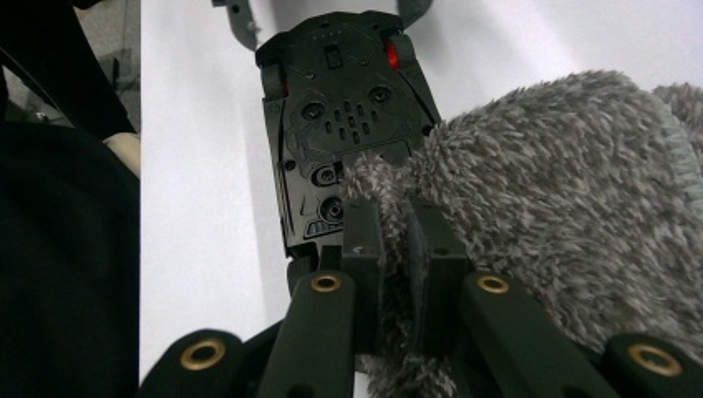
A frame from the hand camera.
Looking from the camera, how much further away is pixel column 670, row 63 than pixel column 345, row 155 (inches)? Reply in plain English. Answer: Pixel column 670, row 63 is farther by 2.2in.
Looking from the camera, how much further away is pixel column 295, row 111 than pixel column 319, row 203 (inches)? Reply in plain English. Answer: Pixel column 295, row 111 is farther by 1.4in.
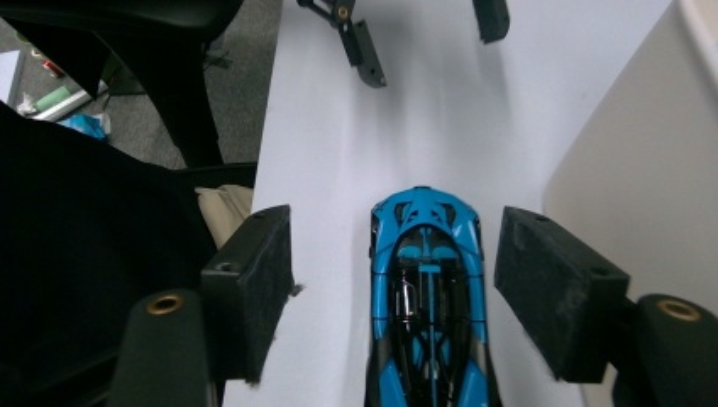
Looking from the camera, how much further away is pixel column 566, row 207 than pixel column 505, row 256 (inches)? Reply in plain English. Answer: Pixel column 566, row 207 is farther by 4.6in.
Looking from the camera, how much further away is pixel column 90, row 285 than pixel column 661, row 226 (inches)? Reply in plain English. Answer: Pixel column 90, row 285 is farther by 5.0in.
